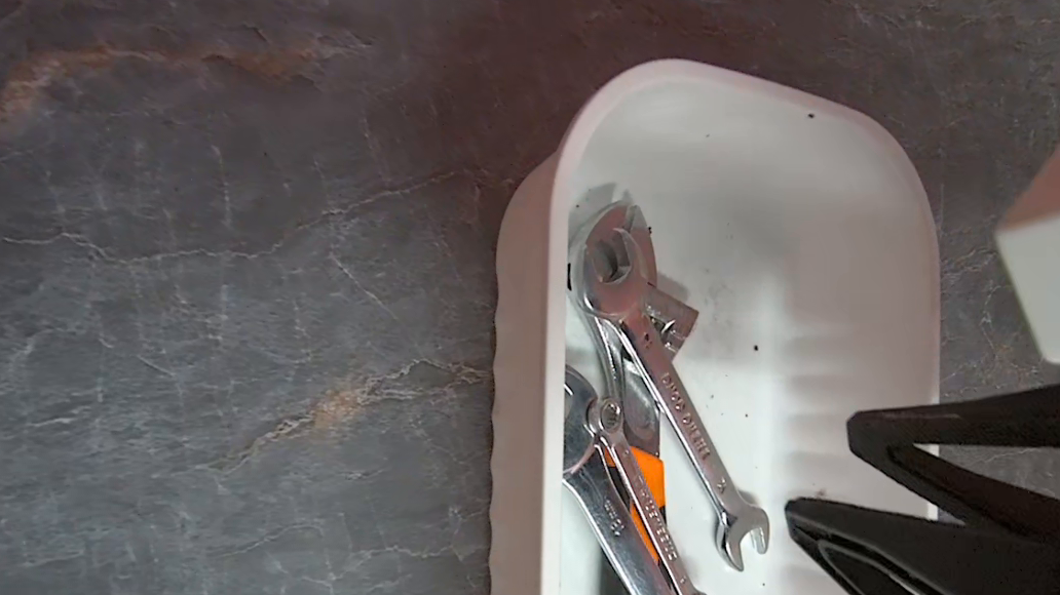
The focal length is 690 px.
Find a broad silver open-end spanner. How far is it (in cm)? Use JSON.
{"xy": [611, 271], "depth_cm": 24.6}
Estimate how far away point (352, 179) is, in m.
0.22
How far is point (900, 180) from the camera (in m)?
0.25
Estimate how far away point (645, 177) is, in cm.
26.5
